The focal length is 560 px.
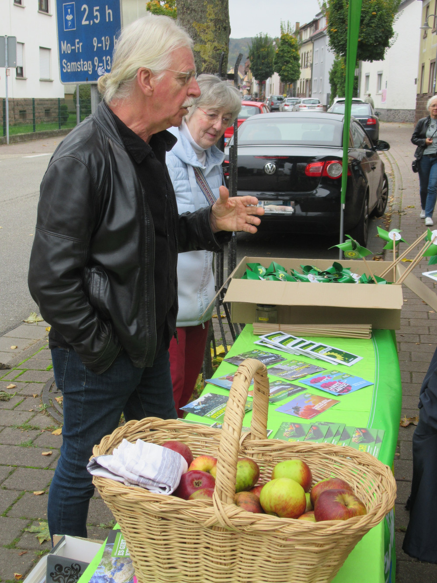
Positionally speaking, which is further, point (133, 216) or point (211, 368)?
point (211, 368)

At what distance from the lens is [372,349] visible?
258 cm

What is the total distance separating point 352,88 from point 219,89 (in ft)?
5.26

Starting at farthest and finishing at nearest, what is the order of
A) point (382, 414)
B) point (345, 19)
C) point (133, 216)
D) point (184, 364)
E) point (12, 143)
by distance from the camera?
point (345, 19), point (12, 143), point (184, 364), point (382, 414), point (133, 216)

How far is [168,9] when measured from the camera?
2391cm

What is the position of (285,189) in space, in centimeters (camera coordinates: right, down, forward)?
(77, -118, 650)

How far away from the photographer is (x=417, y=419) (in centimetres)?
350

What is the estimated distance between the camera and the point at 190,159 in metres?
2.59

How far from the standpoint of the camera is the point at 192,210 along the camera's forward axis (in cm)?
259

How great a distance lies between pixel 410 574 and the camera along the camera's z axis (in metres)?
2.29

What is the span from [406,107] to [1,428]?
1529 inches

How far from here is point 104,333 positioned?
1708 millimetres

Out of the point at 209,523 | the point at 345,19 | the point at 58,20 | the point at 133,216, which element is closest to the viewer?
the point at 209,523

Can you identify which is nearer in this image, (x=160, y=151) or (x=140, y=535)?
(x=140, y=535)

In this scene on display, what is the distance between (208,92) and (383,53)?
3245 cm

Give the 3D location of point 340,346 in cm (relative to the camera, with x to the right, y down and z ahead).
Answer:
(57, 25, 261)

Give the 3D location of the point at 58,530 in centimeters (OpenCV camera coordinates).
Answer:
(-53, 79, 186)

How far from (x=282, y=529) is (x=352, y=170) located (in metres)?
6.01

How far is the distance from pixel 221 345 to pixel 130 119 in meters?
3.08

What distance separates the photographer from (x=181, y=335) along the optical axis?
8.87 feet

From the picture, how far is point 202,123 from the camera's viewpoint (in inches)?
103

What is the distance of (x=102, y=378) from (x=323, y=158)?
5094 millimetres

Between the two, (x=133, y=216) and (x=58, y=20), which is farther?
(x=58, y=20)
